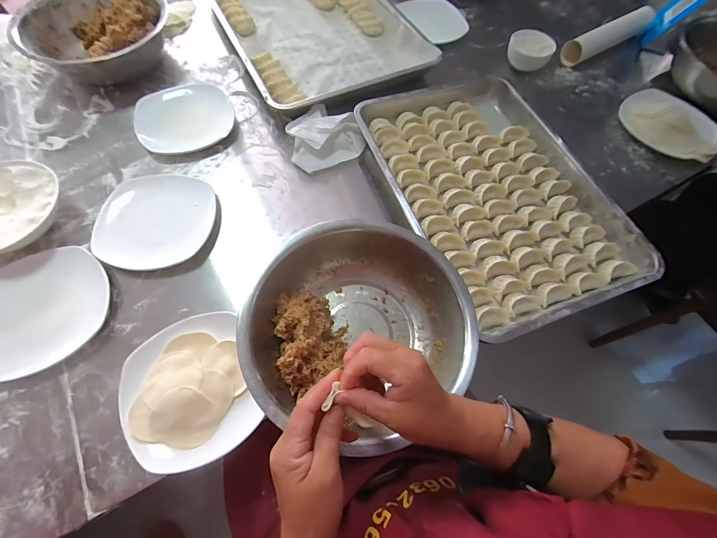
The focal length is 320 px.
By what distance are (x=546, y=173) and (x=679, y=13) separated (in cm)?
59.5

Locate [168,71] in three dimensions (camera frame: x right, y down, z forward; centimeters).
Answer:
(-40.1, -41.8, 67.7)

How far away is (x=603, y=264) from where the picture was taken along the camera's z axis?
1.608 ft

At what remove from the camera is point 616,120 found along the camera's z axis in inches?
24.99

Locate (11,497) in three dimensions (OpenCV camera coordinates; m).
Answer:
(-0.394, 0.259, 0.364)

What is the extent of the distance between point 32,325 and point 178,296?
0.17 meters

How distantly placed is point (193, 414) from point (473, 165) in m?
0.60

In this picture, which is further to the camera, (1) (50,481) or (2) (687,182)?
(2) (687,182)

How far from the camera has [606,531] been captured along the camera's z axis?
0.21 meters

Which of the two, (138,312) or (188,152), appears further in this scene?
(188,152)

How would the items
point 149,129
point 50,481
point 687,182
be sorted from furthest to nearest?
point 687,182, point 149,129, point 50,481

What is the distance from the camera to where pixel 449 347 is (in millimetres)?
414

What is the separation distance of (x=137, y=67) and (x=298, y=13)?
1.290 ft

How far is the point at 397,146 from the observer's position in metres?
0.59

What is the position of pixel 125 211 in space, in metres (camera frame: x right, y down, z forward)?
(-0.365, -0.090, 0.502)

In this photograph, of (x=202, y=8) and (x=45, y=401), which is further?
(x=202, y=8)

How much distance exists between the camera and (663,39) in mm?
749

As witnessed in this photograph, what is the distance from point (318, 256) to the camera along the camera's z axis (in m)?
0.46

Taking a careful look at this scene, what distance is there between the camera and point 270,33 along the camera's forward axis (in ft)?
2.44

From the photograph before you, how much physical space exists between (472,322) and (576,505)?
195 mm

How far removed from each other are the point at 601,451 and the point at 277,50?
0.87 m

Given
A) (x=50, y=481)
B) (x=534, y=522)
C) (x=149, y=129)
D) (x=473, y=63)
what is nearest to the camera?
(x=534, y=522)

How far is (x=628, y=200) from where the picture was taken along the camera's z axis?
0.60m
